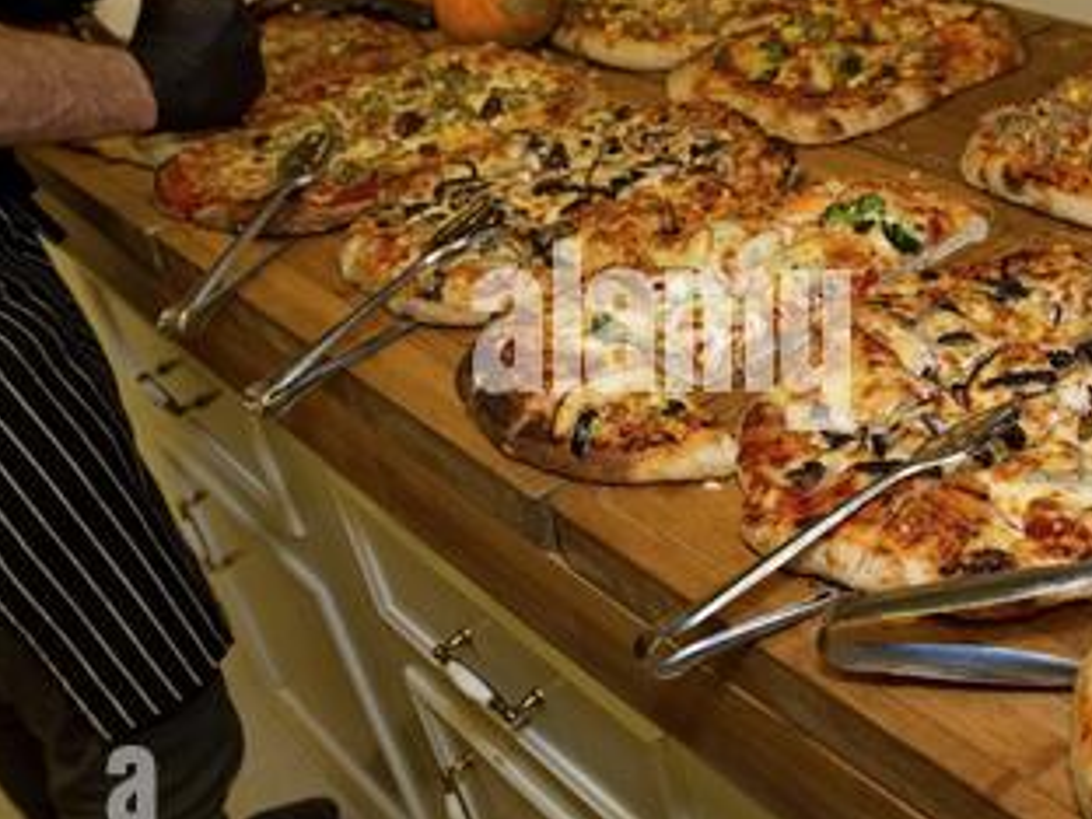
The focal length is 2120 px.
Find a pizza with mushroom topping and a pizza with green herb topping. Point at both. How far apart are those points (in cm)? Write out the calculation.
Pizza with mushroom topping: pixel (1083, 435), depth ~ 103.3 cm
Pizza with green herb topping: pixel (852, 61), depth ~ 145.1 cm
Offset across the image ~ 25.6 cm
Depth offset = 145.1 - 103.3 = 41.8 cm
Total distance = sqrt(offset across the image**2 + depth offset**2) = sqrt(25.6**2 + 41.8**2) = 49.0 cm
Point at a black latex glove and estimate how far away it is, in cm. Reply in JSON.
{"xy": [197, 47], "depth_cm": 144.4}
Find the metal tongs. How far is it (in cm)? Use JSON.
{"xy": [1072, 582], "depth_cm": 93.3}
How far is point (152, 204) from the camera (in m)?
1.480
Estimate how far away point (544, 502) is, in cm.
110.9
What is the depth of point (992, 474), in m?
1.021
